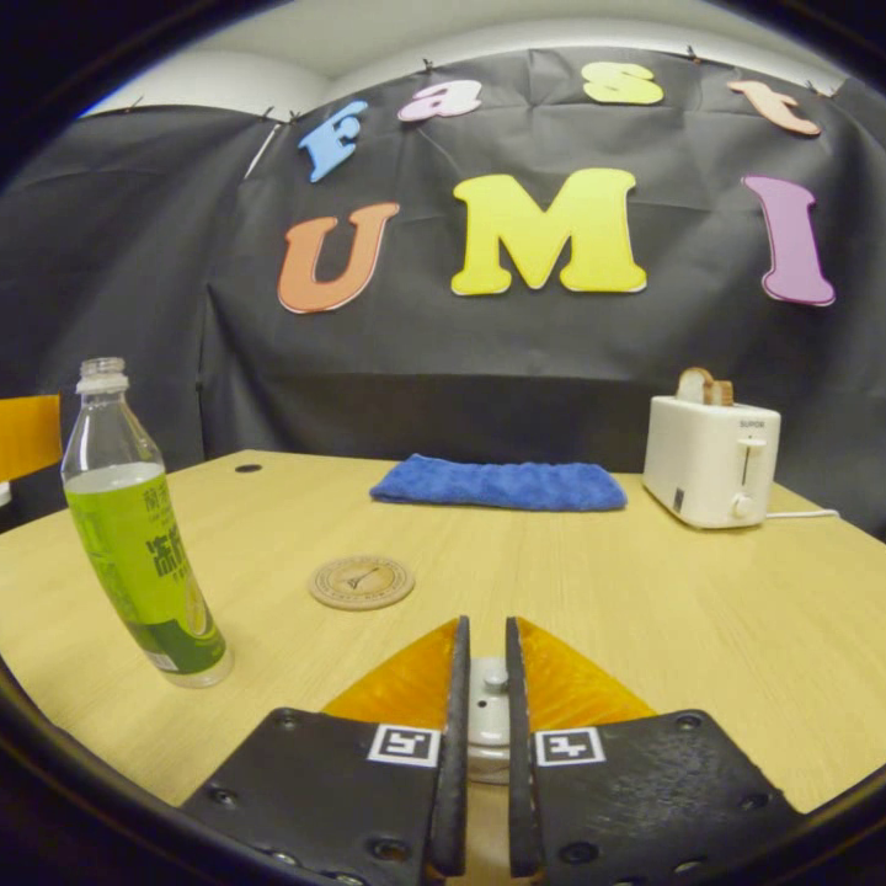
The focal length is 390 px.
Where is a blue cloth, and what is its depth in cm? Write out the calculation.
Location: (532, 487)
Endpoints: (383, 477), (622, 490)
Size in the image = sqrt((622 - 383)^2 + (490 - 477)^2) = 239 px
Real size ≈ 35.5 cm
Depth = focal length * real size / size in the image = 390 * 35.5 / 239 = 57.9 cm
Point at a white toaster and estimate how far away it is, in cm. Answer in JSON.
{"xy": [713, 441], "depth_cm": 40.2}
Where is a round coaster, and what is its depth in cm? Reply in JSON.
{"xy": [362, 582], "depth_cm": 30.7}
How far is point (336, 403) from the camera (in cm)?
77.0
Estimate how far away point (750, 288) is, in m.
0.503
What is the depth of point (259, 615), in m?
0.241
